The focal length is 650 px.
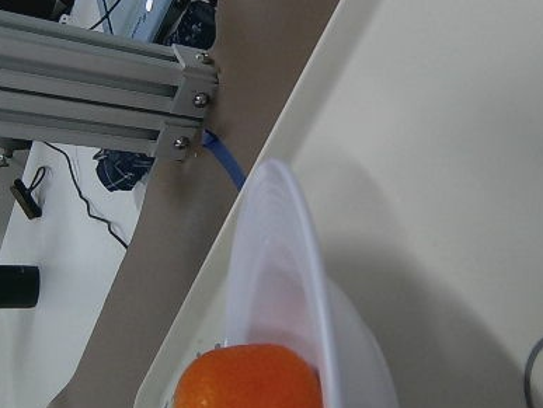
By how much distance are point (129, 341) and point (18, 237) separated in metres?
0.837

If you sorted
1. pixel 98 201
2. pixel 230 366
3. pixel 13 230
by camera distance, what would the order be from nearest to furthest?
pixel 230 366 < pixel 98 201 < pixel 13 230

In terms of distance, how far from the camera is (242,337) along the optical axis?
0.271 meters

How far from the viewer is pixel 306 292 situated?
0.198m

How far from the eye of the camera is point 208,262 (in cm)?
36.6

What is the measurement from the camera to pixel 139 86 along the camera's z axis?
37.1 centimetres

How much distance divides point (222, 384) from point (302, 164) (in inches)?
5.58

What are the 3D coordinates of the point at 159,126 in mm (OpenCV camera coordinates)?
(-67, -46, 387)

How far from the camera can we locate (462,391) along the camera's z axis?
22.5 cm

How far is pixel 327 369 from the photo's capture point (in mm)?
160

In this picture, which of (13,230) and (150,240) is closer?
(150,240)

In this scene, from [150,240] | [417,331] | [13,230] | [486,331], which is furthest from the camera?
[13,230]

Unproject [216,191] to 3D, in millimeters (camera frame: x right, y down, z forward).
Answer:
(-32, -8, 382)

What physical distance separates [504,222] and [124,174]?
566 millimetres

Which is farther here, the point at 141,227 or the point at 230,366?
the point at 141,227

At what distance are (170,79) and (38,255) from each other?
2.658 ft

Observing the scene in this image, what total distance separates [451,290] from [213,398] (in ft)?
0.307

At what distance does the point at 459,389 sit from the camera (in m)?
0.226

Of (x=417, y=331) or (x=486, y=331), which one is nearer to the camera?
(x=486, y=331)

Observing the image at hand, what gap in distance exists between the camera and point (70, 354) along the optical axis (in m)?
0.924

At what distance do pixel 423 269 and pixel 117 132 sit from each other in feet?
0.708

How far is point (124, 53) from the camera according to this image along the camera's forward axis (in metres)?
0.358

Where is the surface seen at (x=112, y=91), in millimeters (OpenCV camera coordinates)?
(-89, -63, 363)
